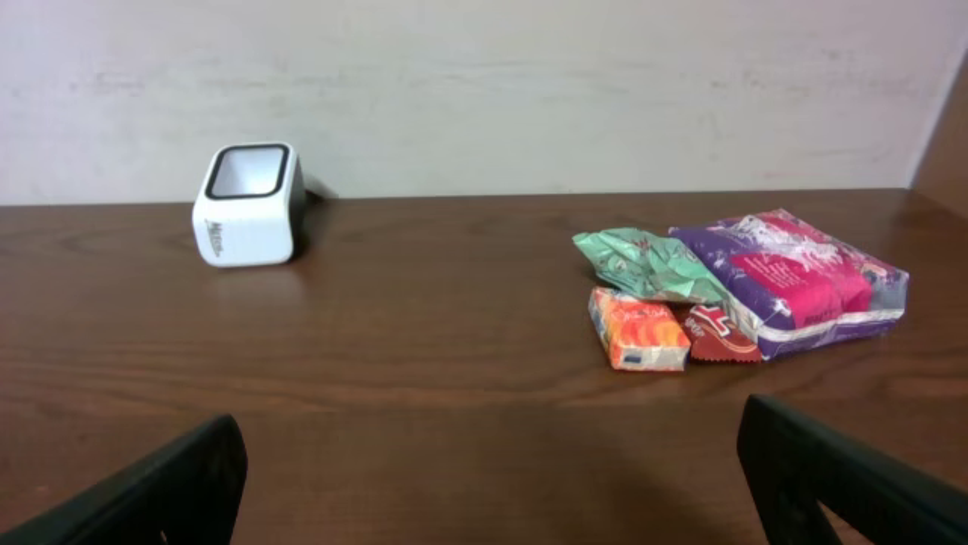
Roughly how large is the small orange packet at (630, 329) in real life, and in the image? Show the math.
Physical size ≈ 5.9 cm
Endpoints: (597, 328), (683, 331)
Size in the image = √((683 − 597)² + (331 − 328)²) = 86 px
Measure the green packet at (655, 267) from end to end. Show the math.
Physical size ≈ 10.7 cm
Endpoints: (580, 248), (721, 284)
Size in the image = √((721 − 580)² + (284 − 248)²) = 146 px
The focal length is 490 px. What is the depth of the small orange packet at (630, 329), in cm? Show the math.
Depth = focal length × physical size ÷ size in the image = 490 × 5.9 ÷ 86 = 33.6 cm
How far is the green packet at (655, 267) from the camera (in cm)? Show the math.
Depth = focal length × physical size ÷ size in the image = 490 × 10.7 ÷ 146 = 35.9 cm
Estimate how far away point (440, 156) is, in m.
0.587
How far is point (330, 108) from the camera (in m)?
0.556
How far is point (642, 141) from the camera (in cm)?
58.2
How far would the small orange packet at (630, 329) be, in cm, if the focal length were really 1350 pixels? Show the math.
Depth = focal length × physical size ÷ size in the image = 1350 × 5.9 ÷ 86 = 92.6 cm
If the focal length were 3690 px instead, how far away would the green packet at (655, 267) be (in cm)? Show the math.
Depth = focal length × physical size ÷ size in the image = 3690 × 10.7 ÷ 146 = 270.4 cm
